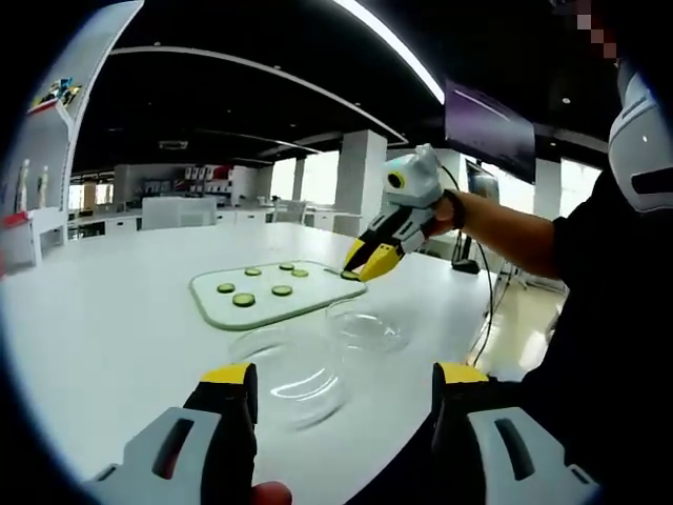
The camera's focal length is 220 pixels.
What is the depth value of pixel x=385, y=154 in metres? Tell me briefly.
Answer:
The depth of pixel x=385, y=154 is 4.63 m.
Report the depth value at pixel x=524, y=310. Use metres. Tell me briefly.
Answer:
The range from the camera to pixel x=524, y=310 is 2.14 m.
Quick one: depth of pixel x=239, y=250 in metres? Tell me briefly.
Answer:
Judging by eye, pixel x=239, y=250 is 0.57 m from the camera.
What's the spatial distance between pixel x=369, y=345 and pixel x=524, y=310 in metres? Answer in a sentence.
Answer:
The real-world distance between pixel x=369, y=345 and pixel x=524, y=310 is approximately 3.07 m.
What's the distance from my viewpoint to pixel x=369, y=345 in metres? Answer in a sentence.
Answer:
The estimated depth of pixel x=369, y=345 from the camera is 0.23 m.
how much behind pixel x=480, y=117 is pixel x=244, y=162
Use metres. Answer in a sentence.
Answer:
Pixel x=244, y=162 sits deeper in the scene than pixel x=480, y=117, by 4.67 m.
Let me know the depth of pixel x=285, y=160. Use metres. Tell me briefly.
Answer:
The camera sees pixel x=285, y=160 at a depth of 5.57 m.
